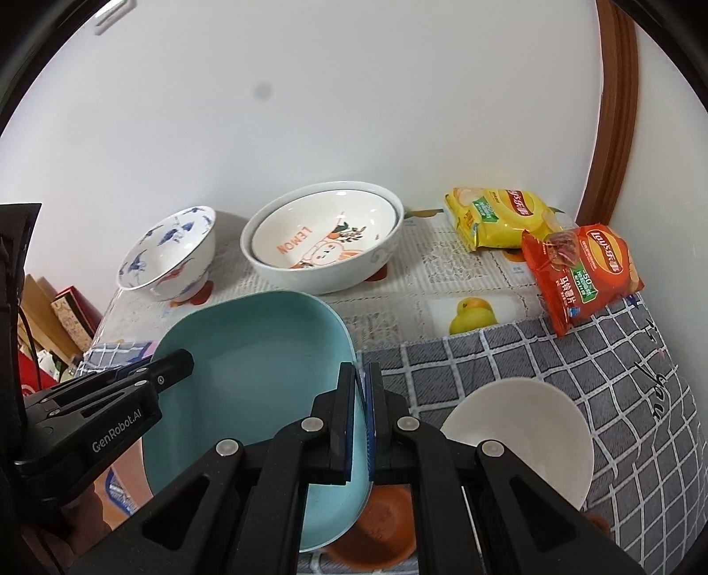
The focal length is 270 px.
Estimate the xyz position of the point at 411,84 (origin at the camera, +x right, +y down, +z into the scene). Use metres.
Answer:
(0.070, -0.296, 0.280)

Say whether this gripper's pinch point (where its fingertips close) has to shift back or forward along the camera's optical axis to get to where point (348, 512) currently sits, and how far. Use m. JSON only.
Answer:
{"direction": "back", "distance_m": 0.045}

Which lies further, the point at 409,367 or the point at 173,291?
the point at 173,291

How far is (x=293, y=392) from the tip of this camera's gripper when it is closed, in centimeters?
4.1

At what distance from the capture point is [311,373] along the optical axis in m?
0.140

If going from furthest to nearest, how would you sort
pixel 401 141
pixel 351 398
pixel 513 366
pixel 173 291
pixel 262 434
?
pixel 401 141 → pixel 173 291 → pixel 513 366 → pixel 262 434 → pixel 351 398

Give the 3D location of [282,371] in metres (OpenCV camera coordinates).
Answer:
(-0.043, 0.039, 0.144)

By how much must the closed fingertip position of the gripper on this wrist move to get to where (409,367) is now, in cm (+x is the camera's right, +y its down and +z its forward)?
(4.4, 2.4, 11.2)

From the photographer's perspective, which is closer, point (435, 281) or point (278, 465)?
point (278, 465)

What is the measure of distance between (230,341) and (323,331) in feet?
0.201

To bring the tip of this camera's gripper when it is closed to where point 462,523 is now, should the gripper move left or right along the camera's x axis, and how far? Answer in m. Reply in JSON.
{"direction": "right", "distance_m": 0.019}

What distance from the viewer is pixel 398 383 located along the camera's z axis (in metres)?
0.232

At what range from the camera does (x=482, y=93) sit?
0.282 metres

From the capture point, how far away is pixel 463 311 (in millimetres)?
270

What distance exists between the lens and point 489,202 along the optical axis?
12.59 inches

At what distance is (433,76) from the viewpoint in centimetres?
26.9

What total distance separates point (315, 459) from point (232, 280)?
1.139 feet

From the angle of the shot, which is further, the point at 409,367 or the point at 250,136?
the point at 250,136

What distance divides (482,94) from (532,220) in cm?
20.2

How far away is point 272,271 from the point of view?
255 mm

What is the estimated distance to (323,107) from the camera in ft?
0.983

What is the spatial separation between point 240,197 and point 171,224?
13.1 centimetres

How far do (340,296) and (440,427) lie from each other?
0.176 m

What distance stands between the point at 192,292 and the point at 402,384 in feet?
1.025

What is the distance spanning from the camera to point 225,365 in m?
0.148

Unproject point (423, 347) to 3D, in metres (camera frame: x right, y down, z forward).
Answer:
(0.060, 0.044, 0.252)

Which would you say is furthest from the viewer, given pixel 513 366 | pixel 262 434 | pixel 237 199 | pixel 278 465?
pixel 237 199
